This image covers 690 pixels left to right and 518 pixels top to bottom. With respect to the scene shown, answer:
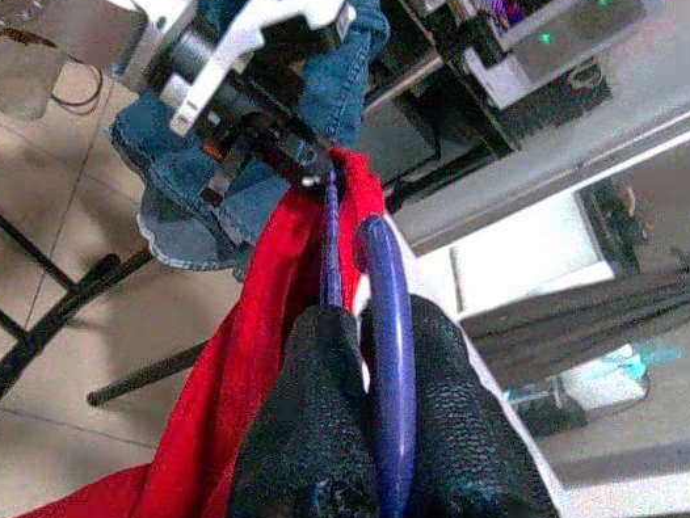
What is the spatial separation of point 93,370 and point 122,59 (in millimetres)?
867

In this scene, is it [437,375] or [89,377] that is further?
[89,377]

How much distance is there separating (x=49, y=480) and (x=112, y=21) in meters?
0.867

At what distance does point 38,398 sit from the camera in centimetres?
89.3

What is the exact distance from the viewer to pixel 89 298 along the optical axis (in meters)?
0.888

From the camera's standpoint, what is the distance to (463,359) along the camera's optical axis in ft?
0.242

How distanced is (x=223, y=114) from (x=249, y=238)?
25.8 cm

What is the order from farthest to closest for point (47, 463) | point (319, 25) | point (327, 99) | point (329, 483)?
1. point (47, 463)
2. point (327, 99)
3. point (319, 25)
4. point (329, 483)

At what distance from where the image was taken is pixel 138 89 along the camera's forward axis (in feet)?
0.936

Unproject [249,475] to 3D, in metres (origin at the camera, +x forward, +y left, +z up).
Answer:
(0.060, 0.011, -0.025)

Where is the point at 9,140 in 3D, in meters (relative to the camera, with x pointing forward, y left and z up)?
(1.066, 0.694, 0.244)

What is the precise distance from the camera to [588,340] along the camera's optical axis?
1362 millimetres

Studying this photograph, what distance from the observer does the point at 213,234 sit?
0.687 m

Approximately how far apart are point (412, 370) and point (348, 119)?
1.762 ft

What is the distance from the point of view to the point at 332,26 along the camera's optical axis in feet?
0.822

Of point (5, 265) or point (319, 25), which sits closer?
point (319, 25)

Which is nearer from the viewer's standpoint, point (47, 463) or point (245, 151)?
point (245, 151)

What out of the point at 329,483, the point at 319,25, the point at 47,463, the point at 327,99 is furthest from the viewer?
the point at 47,463

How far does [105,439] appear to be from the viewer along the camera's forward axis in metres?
0.952

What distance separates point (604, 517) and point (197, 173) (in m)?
0.954

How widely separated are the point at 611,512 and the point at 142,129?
1.049m

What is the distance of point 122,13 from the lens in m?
0.252

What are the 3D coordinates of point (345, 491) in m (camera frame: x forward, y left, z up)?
(0.053, 0.000, -0.023)
